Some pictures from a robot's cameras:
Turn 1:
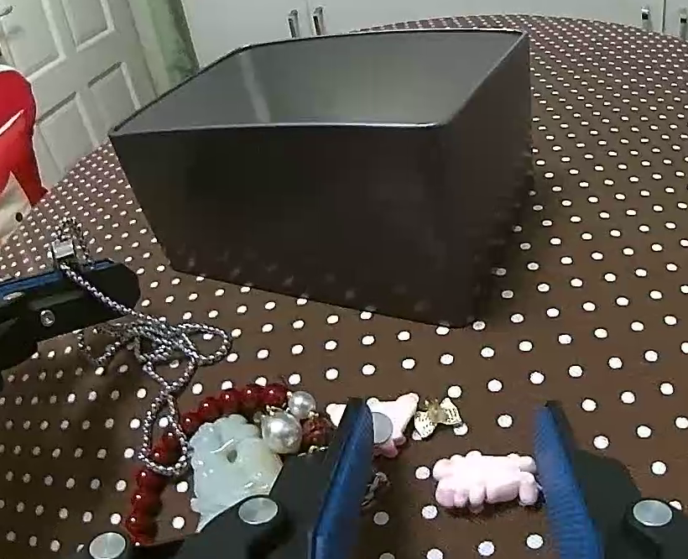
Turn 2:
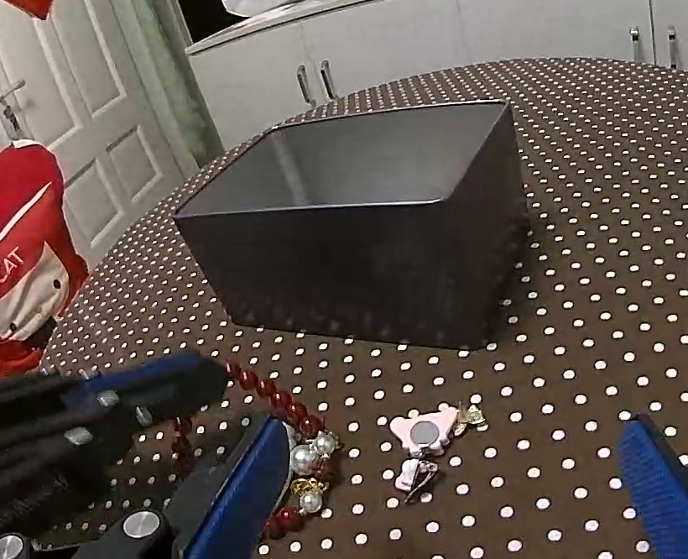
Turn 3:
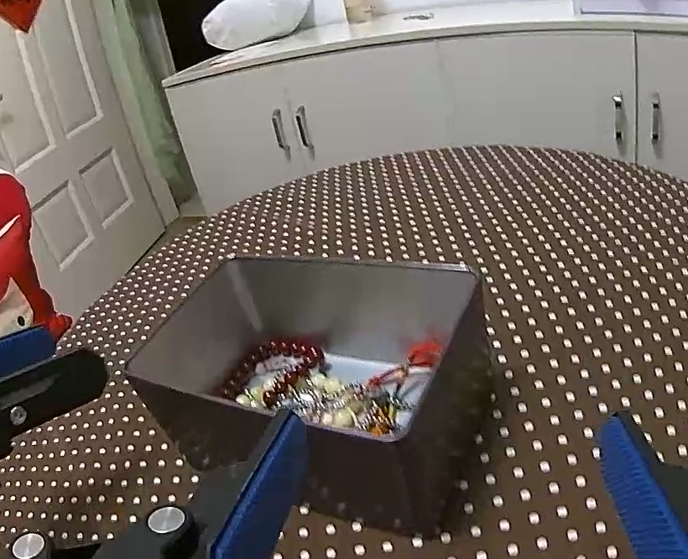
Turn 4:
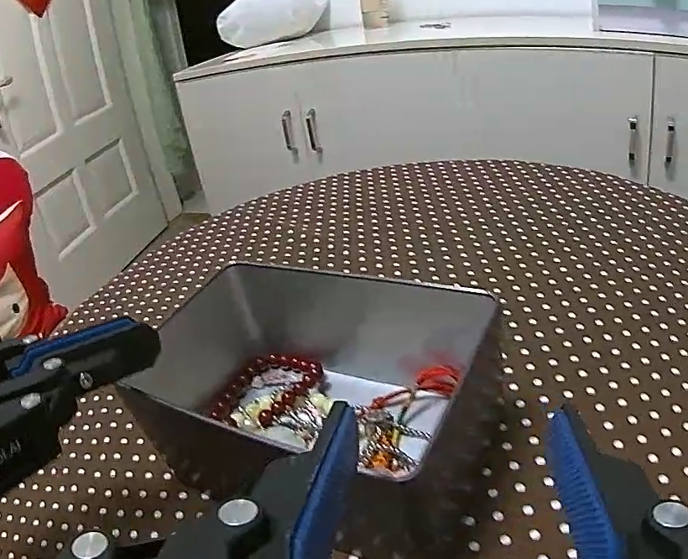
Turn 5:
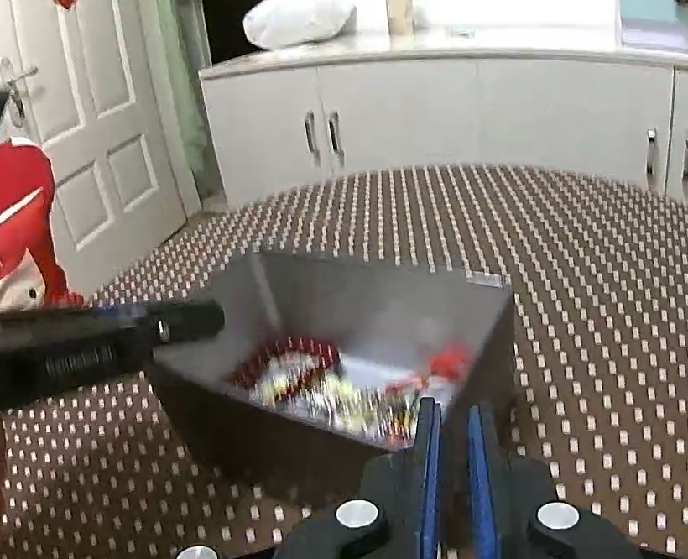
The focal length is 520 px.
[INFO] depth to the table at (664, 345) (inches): 9
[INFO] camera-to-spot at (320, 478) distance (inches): 7
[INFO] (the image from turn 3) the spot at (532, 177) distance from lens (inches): 16
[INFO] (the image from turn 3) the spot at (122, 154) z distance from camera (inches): 84
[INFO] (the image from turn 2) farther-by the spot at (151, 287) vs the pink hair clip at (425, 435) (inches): 7
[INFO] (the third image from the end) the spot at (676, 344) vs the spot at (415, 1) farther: spot at (415, 1)
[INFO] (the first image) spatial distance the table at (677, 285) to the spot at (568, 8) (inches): 34
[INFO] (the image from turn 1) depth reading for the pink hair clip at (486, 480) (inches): 4
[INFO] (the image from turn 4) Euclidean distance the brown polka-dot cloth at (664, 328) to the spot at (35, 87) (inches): 80
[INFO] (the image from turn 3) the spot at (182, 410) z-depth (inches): 8
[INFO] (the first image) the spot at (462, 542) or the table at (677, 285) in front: spot at (462, 542)
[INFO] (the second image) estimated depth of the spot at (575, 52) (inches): 33
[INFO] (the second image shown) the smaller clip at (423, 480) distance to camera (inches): 6
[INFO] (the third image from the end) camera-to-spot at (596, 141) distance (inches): 34
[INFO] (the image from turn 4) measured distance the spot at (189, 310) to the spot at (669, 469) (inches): 9
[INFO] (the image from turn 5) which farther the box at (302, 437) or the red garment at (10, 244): red garment
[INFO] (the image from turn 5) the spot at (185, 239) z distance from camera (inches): 19
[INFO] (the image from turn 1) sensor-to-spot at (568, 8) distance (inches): 31
